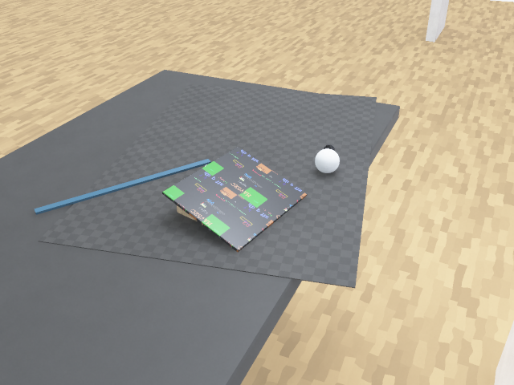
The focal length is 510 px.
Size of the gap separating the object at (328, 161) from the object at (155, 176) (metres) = 0.163
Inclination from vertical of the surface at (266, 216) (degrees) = 73
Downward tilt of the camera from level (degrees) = 33
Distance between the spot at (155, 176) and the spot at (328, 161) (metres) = 0.258
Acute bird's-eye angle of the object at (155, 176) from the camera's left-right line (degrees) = 30
